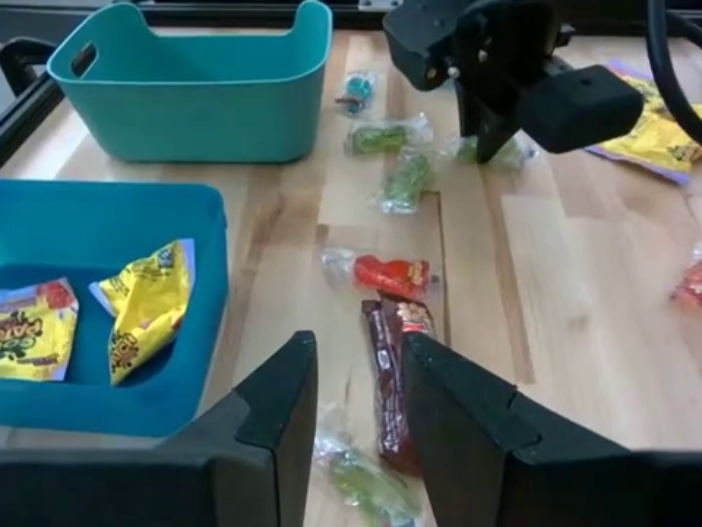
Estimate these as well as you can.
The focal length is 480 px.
the brown bar seen at column 391, row 376 z distance from camera ... 244 mm
the spot at column 129, row 122 z distance from camera ... 336 mm
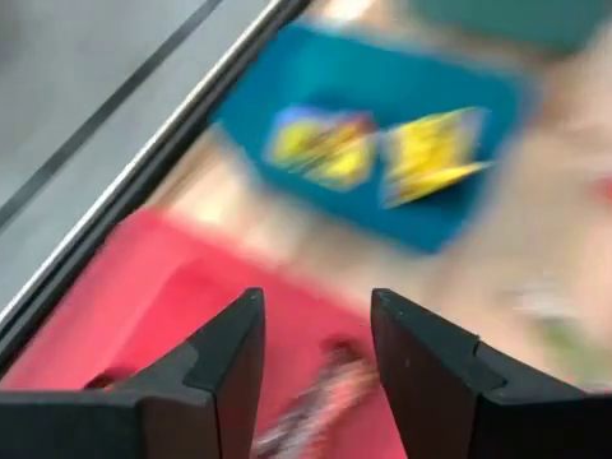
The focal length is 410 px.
the blurred dark bar seen at column 315, row 395 z distance from camera ... 234 mm
the spot at column 158, row 87 z distance from camera ... 1634 mm
